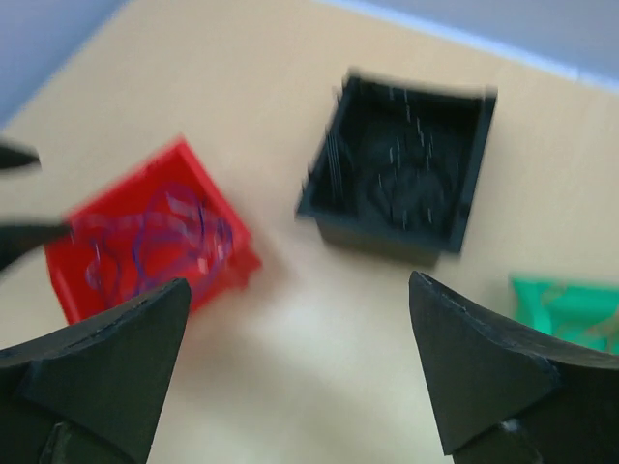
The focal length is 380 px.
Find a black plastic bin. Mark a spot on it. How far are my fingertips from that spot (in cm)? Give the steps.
Where the fingertips would meet: at (298, 284), depth ~ 14.9 cm
Black plastic bin: at (390, 188), depth ~ 35.4 cm
Forward = object depth - fingertip depth = 35.4 - 14.9 = 20.5 cm
Right of the fingertips ~ 7.8 cm
Down from the fingertips ~ -6.3 cm
Distance = sqrt(forward**2 + right**2 + down**2) = sqrt(20.5**2 + 7.8**2 + (-6.3)**2) = 22.8 cm
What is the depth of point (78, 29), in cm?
54.0
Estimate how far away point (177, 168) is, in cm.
32.9
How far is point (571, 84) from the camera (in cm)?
37.0
